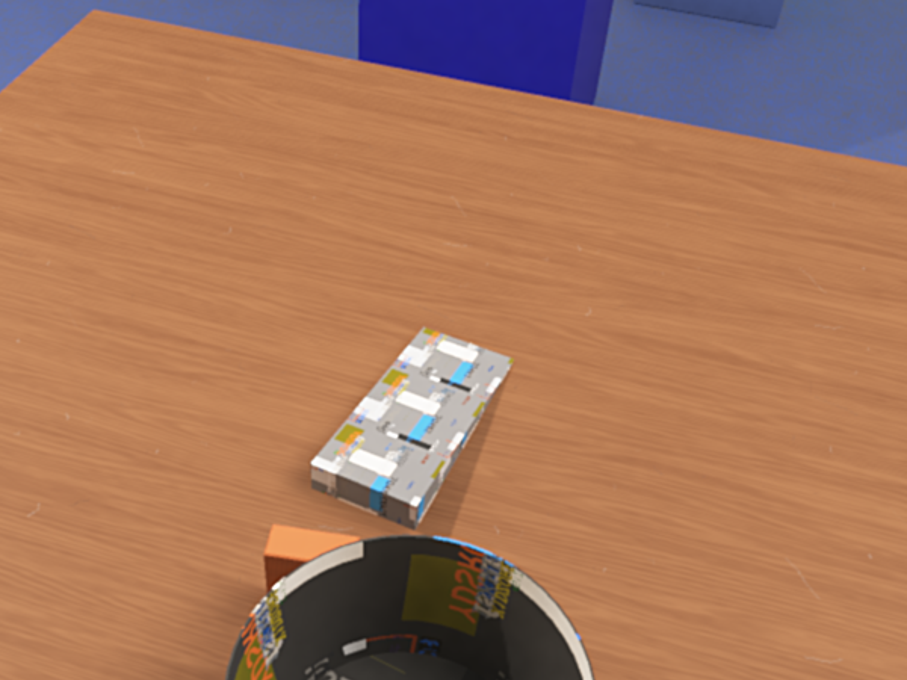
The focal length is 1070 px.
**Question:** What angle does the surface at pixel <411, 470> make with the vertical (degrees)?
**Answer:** 82

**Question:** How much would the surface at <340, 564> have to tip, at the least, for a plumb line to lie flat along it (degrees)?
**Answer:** 3

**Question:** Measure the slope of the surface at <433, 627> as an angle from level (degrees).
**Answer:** 80

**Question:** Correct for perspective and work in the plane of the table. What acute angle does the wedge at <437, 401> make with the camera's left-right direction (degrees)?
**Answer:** 66

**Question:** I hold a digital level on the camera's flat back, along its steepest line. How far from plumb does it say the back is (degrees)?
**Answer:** 43

